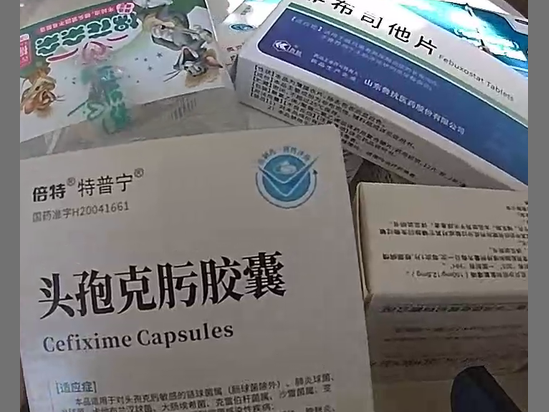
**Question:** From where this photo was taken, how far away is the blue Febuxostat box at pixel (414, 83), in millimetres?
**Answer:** The distance between the lens and the blue Febuxostat box at pixel (414, 83) is 134 mm.

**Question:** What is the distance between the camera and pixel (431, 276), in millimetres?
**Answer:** Along the camera's viewing axis, pixel (431, 276) is 88 mm out.

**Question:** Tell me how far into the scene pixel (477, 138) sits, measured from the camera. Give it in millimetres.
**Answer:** The camera depth at pixel (477, 138) is 129 mm.

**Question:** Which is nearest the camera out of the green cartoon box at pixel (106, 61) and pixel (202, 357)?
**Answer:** Of the green cartoon box at pixel (106, 61) and pixel (202, 357), the lower depth value goes to pixel (202, 357).

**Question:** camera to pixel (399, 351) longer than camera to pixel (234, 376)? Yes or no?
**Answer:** Yes.

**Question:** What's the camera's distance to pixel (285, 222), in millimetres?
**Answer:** Along the camera's viewing axis, pixel (285, 222) is 88 mm out.

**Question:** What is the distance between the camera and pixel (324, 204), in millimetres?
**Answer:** The distance from the camera to pixel (324, 204) comes out to 90 mm.

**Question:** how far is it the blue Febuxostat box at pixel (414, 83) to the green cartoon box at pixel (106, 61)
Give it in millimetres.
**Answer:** From the blue Febuxostat box at pixel (414, 83) to the green cartoon box at pixel (106, 61) it is 94 mm.

